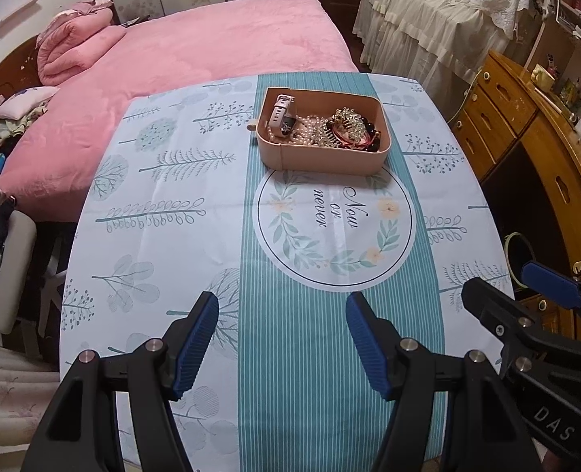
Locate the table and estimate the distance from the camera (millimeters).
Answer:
(168,224), 295 millimeters

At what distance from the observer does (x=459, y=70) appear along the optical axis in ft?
2.40

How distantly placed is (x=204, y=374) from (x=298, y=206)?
22.2 cm

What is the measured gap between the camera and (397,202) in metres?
0.30

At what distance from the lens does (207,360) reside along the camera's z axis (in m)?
0.23

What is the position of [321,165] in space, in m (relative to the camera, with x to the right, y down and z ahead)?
(0.040, -0.090, 0.310)

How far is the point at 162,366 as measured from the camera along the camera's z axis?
0.07m

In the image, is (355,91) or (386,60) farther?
(386,60)

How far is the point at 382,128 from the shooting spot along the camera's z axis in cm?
32.1

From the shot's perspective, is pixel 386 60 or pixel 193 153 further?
pixel 386 60

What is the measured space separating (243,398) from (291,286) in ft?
0.44

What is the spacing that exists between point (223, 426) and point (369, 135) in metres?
0.42

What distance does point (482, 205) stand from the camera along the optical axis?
30.2 centimetres

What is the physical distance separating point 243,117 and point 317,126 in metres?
0.12

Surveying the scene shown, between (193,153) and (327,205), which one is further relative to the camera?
(193,153)

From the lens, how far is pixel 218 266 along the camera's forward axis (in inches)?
10.71

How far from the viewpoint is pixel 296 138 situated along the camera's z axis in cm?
34.2

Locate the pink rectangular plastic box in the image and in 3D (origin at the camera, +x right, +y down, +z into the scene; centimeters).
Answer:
[322, 135], at (4.6, -14.3, 33.4)

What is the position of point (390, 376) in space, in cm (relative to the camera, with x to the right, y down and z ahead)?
(3.3, 4.6, 6.8)
